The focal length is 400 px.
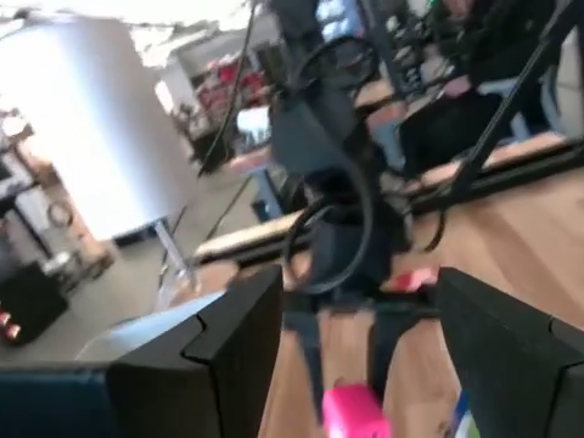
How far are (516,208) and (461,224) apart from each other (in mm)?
85

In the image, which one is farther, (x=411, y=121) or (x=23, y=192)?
(x=23, y=192)

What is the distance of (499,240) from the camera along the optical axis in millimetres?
508

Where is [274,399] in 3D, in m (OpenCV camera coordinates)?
(-0.018, 0.190, 0.414)

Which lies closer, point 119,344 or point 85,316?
point 119,344

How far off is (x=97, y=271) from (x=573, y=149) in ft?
14.52

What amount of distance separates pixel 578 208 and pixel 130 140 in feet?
1.97

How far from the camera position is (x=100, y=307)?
3407 mm

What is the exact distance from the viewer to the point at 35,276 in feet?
11.30

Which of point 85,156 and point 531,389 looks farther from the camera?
point 85,156

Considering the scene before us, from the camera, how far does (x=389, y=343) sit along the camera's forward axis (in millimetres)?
284

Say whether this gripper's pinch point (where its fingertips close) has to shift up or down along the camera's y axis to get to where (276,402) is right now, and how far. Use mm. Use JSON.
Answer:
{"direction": "down", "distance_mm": 170}

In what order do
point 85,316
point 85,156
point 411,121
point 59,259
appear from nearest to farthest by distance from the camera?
point 85,156 < point 411,121 < point 85,316 < point 59,259

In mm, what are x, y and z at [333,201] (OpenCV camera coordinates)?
(33, -14, 307)

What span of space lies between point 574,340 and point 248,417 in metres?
0.06

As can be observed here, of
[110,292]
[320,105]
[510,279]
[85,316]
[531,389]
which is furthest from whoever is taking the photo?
[110,292]

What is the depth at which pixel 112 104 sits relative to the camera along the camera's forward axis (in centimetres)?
49.7

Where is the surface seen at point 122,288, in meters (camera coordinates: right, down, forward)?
(-1.493, 0.621, 3.621)

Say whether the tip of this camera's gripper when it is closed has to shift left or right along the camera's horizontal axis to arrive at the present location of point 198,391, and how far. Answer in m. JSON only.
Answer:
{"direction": "left", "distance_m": 0.032}

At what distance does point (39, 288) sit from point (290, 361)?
12.052ft

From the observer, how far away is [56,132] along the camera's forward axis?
1.660 feet

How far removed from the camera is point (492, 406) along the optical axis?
0.07 m

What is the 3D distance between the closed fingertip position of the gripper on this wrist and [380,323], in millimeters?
195

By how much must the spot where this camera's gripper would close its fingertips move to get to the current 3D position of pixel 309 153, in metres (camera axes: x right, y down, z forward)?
(-0.007, -0.065, 0.168)

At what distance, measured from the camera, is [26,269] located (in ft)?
11.14

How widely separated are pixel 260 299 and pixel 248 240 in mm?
762

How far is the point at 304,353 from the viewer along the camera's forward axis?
0.29 meters
